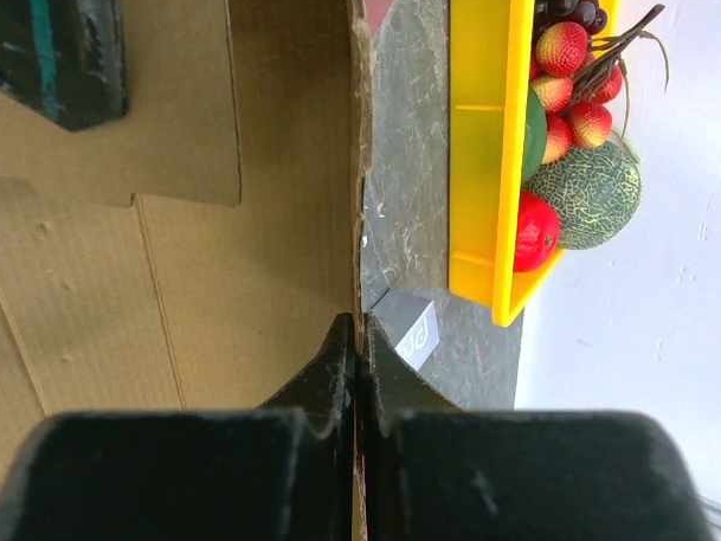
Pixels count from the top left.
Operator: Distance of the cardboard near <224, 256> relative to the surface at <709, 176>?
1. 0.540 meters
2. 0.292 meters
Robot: 1
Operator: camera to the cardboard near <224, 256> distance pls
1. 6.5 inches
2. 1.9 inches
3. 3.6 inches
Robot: 1
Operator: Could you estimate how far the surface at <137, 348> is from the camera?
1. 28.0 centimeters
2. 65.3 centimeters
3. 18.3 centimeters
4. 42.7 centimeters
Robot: 3
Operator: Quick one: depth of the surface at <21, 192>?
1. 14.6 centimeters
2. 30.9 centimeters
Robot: 1
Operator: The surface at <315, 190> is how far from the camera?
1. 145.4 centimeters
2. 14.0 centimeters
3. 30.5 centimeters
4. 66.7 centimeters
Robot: 2
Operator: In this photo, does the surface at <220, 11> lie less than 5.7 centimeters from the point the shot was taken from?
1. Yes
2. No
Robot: 2
